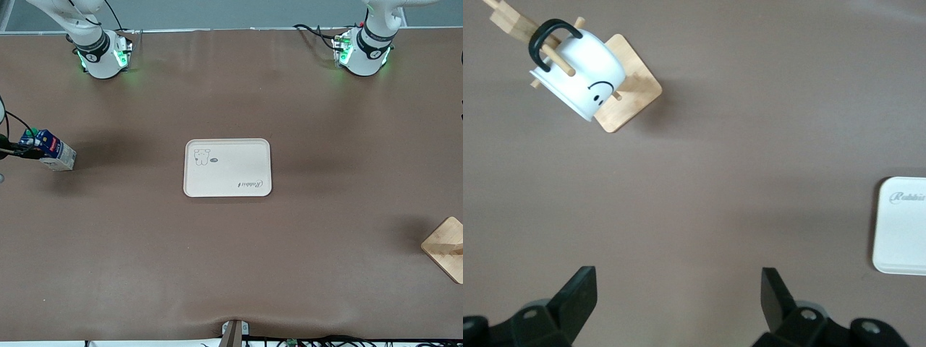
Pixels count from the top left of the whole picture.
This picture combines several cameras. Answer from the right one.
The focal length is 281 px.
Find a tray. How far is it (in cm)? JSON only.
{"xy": [901, 224], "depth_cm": 62.3}
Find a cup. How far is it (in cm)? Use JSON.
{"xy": [582, 68], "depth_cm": 34.6}
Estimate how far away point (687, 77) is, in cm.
62.2
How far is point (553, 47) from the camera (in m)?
0.35
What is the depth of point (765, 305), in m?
0.14
